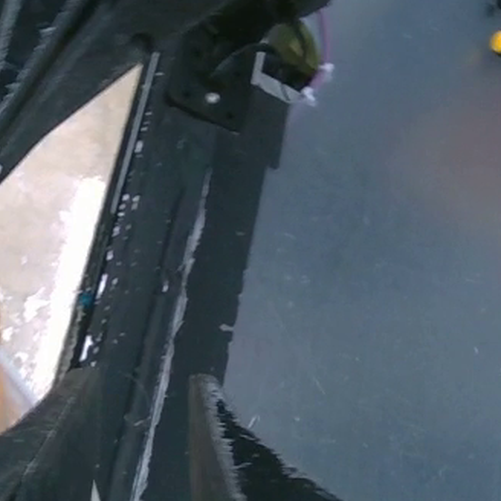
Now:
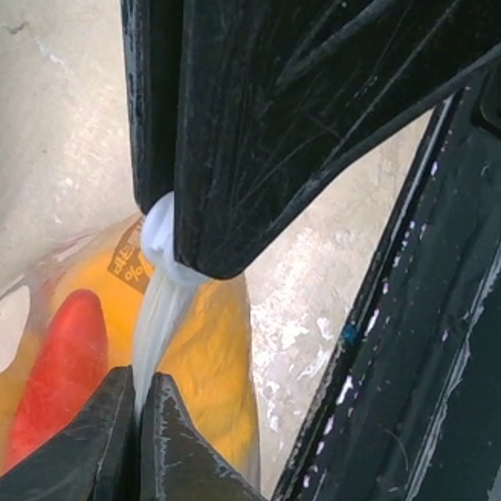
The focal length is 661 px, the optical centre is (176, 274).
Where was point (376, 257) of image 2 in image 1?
[100, 229]
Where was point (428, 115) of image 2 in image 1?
[128, 101]
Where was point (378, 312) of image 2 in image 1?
[106, 276]
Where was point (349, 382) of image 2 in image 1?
[89, 340]
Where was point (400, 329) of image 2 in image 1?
[127, 288]
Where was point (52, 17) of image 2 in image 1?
out of view
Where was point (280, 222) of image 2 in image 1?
moved
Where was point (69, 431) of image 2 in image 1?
on the gripper
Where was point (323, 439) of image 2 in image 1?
hidden
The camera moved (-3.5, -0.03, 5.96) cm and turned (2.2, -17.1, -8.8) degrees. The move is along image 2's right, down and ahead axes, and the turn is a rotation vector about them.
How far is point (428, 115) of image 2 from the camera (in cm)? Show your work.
Match in image 1: (128, 101)
Lens distortion: small
Without the rotation = (128, 101) rotated by (-2.2, 17.1, 8.8) degrees = (353, 133)
Parallax in x = 353 - 428 = -75 px
Pixels from centre = 353 - 176 = 177 px
Depth = (focal length * move right - pixels from centre * move ahead) / parallax = (661 * (-3.5) - 177 * 5.96) / (-75) = (-2313.5 - 1054.92) / (-75) = -3368.42 / (-75) = 44.9 cm
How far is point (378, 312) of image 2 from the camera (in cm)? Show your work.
Match in image 1: (106, 276)
Lens distortion: small
Without the rotation = (106, 276) rotated by (-2.2, 17.1, 8.8) degrees = (303, 306)
Parallax in x = 303 - 378 = -75 px
Pixels from centre = 303 - 176 = 127 px
Depth = (focal length * move right - pixels from centre * move ahead) / parallax = (661 * (-3.5) - 127 * 5.96) / (-75) = (-2313.5 - 756.92) / (-75) = -3070.42 / (-75) = 40.9 cm
